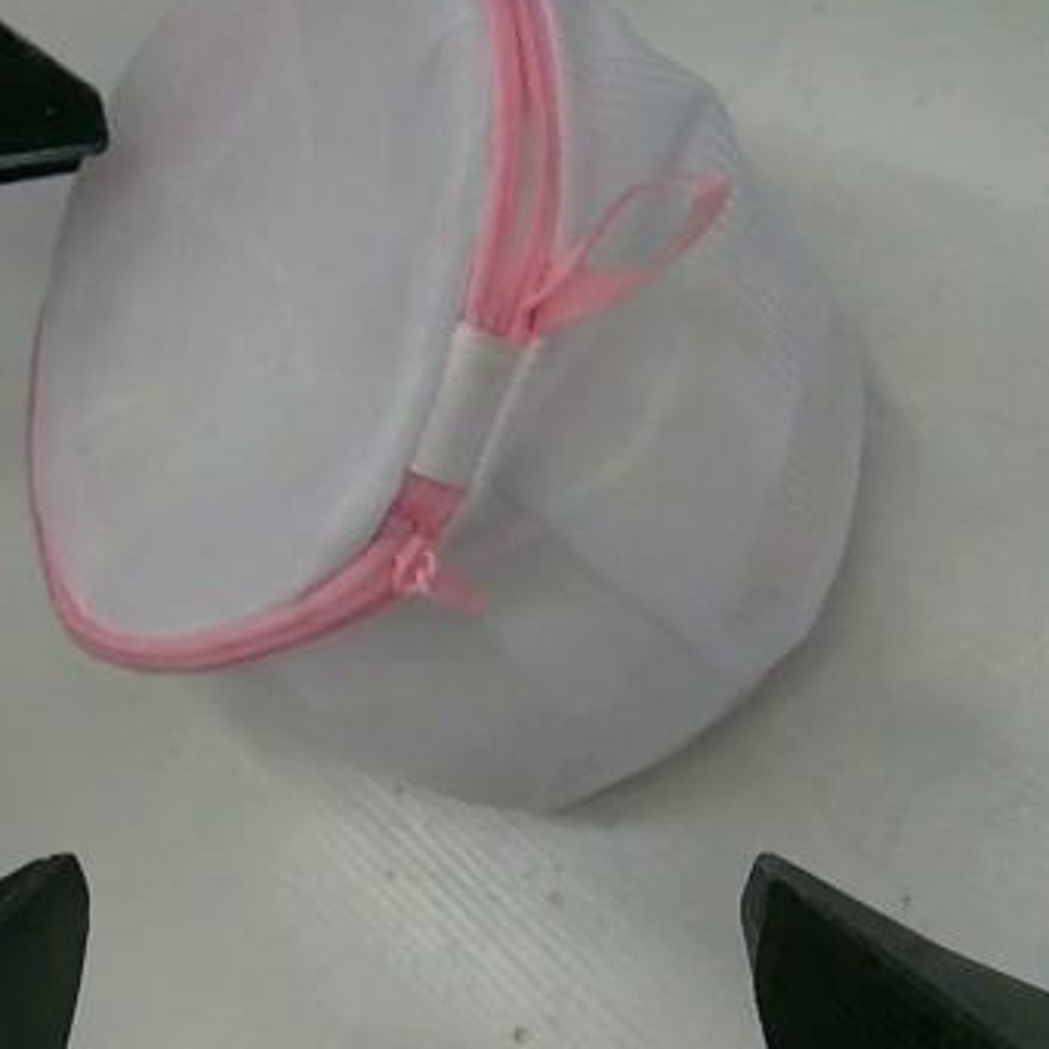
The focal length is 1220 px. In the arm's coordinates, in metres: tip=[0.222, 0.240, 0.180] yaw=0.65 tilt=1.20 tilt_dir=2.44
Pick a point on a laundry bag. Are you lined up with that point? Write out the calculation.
Laundry bag: pixel (448, 399)
Where the gripper would land if lowered straight down: (750, 931)
Error right in the image ≈ -0.007 m
Error up in the image ≈ 0.074 m
Image right, in the arm's axes = (cos(yaw), sin(yaw)) = (cos(0.65), sin(0.65)) = (0.796, 0.605)
Image up, in the arm's axes = (-sin(yaw), cos(yaw)) = (-0.605, 0.796)
Move = error right × image right + error up × image up = -0.007 × (0.796, 0.605) + 0.074 × (-0.605, 0.796) = (-0.050, 0.055) m
New position = tip + move = (0.222, 0.240) + (-0.050, 0.055) = (0.172, 0.295) m
Length of the move = √((-0.050)² + 0.055²) = 0.074 m
Lined up (within 0.02 m)? 0.074 ≥ 0.02, so no
